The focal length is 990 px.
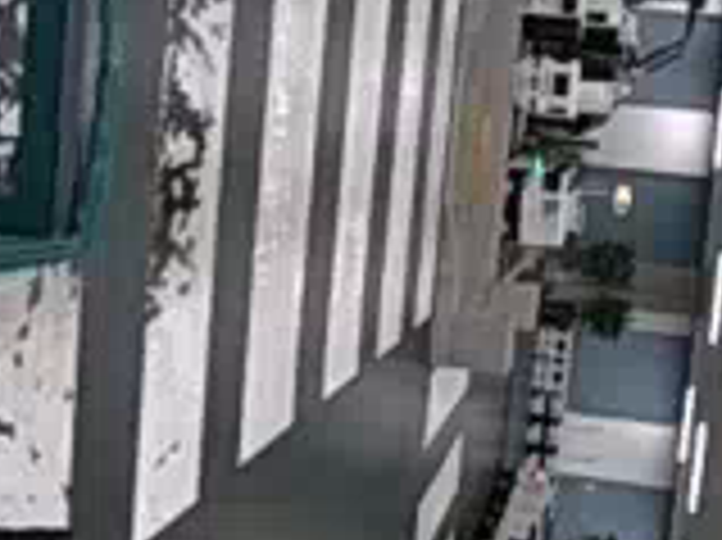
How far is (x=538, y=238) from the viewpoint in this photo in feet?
29.776

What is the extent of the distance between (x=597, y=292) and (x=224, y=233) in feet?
36.495

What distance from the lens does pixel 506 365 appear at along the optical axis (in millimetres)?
6707

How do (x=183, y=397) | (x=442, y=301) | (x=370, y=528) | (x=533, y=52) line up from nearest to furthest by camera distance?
(x=183, y=397)
(x=370, y=528)
(x=442, y=301)
(x=533, y=52)

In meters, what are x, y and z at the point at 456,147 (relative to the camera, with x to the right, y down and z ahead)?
(0.667, -0.844, 6.711)

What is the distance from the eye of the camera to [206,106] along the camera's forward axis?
2778mm

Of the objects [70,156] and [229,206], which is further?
[229,206]

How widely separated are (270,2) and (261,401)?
1.363m

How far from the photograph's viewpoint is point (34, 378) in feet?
7.017

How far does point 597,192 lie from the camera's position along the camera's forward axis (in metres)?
13.423

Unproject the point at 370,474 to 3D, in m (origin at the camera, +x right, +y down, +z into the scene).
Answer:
(0.063, 1.084, 5.294)

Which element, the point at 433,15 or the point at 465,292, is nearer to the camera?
the point at 433,15

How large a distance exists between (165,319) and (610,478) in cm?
1226.4

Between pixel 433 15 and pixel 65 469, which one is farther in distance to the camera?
pixel 433 15

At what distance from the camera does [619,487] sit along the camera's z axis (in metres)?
13.858

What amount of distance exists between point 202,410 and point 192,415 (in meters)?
0.051

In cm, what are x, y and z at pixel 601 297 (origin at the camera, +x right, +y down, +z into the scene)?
(336.4, 37.7, 1347.8)

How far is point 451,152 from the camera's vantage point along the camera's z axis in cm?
660.6

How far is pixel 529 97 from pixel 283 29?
19.349 feet

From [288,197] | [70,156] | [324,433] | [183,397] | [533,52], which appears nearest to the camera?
[70,156]

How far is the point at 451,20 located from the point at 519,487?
7.744m

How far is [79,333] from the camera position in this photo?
2.288m

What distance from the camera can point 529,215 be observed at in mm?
8911
